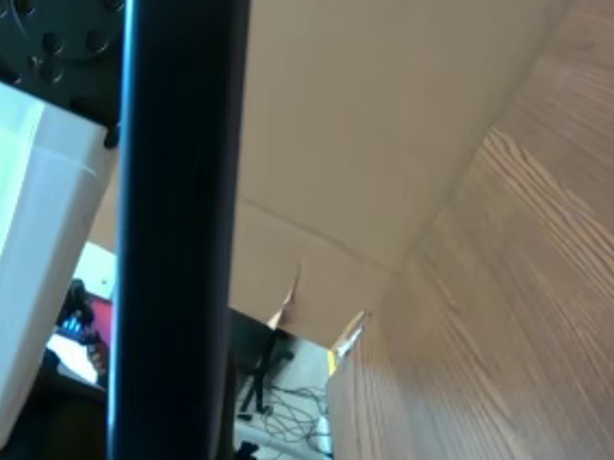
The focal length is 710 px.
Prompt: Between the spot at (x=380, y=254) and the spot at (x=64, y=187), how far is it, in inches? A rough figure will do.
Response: 29 inches

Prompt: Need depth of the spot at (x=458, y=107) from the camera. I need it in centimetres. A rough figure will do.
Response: 88 centimetres

